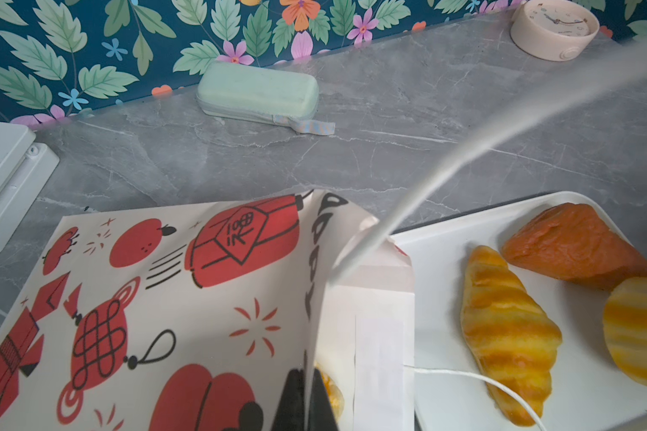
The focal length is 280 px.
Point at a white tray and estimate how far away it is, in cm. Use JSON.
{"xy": [601, 411], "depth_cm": 25.9}
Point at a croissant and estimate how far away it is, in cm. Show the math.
Location: (511, 333)
Endpoints: (475, 358), (540, 307)
Apparent size = √((540 − 475)² + (358 − 307)²) = 83 px
True size ≈ 7.3 cm
Depth = focal length × true size ÷ apparent size = 280 × 7.3 ÷ 83 = 24.6 cm
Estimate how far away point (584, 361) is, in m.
0.278
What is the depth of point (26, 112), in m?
0.424
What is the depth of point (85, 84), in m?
0.428
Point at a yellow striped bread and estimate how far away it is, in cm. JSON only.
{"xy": [638, 318], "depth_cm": 23.2}
